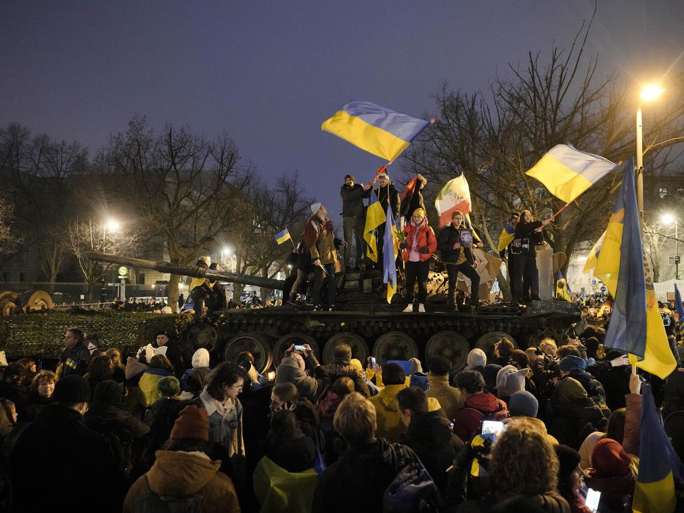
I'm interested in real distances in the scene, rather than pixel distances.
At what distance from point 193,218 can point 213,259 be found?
1511cm

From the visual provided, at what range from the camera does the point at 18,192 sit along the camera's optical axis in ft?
143

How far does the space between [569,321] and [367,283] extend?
4.78 meters

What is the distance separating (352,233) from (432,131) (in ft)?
48.4

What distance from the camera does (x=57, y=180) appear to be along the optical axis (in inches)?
1772

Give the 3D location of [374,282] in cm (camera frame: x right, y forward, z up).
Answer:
(79, 1321, -63)

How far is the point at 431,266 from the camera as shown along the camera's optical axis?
14.2 metres

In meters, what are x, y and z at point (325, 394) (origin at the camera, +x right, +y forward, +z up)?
(-0.15, 5.15, -1.31)

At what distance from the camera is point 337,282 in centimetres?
1356

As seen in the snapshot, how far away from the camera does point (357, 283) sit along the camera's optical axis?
43.8ft

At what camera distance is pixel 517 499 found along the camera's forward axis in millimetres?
2512

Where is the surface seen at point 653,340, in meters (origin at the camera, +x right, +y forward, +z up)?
(2.77, 4.85, -0.74)

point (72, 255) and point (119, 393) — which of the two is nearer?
point (119, 393)

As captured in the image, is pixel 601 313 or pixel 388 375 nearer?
pixel 388 375

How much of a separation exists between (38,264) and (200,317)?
155 feet

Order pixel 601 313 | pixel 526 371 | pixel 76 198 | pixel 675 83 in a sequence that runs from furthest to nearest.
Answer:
pixel 76 198, pixel 601 313, pixel 675 83, pixel 526 371

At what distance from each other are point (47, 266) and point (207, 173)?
16.8 meters

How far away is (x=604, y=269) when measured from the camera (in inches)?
233

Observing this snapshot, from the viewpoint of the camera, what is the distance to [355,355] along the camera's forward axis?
13249mm

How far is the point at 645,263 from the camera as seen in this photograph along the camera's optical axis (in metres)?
5.30

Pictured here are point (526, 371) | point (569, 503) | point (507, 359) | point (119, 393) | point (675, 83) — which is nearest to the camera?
point (569, 503)

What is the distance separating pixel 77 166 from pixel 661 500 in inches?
1952

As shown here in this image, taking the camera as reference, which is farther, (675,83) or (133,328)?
(675,83)
